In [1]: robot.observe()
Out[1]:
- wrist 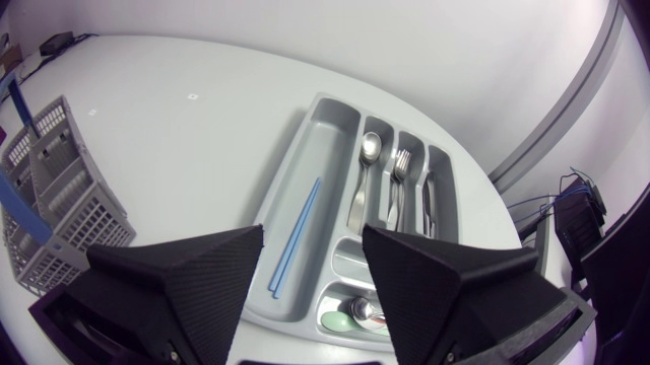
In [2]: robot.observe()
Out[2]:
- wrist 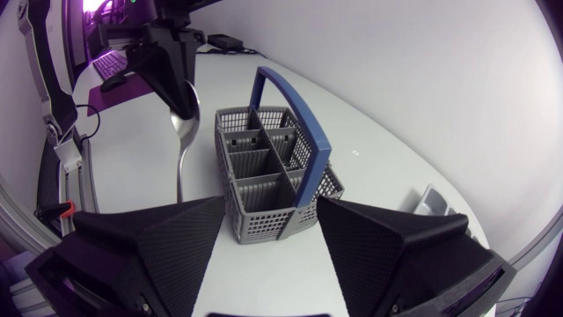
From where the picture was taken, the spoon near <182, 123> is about nineteen centimetres away.
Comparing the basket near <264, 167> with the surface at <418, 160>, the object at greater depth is the surface at <418, 160>.
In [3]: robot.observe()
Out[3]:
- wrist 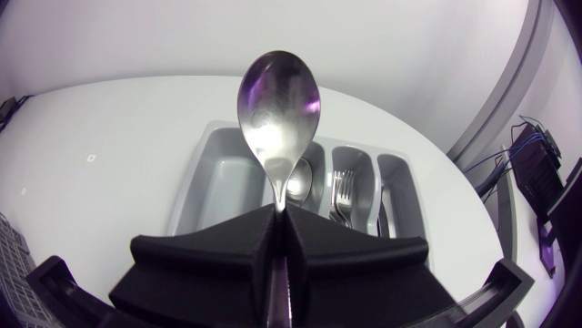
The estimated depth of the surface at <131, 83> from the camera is thirty-nine centimetres.
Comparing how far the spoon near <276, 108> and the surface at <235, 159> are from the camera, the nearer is the spoon near <276, 108>.
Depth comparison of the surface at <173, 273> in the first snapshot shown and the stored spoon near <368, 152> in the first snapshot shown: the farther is the stored spoon near <368, 152> in the first snapshot shown.
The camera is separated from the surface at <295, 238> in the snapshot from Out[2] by thirty-two centimetres.
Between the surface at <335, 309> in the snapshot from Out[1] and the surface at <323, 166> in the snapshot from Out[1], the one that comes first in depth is the surface at <335, 309> in the snapshot from Out[1].
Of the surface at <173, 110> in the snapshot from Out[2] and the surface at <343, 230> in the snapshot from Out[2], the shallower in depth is the surface at <343, 230> in the snapshot from Out[2].
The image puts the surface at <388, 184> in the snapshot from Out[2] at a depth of forty-seven centimetres.
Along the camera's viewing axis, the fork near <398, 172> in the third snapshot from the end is thirty-eight centimetres out.
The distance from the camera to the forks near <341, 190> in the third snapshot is twenty-six centimetres.
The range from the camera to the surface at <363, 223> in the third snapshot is twenty-three centimetres.
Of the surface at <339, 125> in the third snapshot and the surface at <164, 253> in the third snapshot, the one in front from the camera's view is the surface at <164, 253> in the third snapshot.
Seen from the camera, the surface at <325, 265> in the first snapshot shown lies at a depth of twenty-two centimetres.
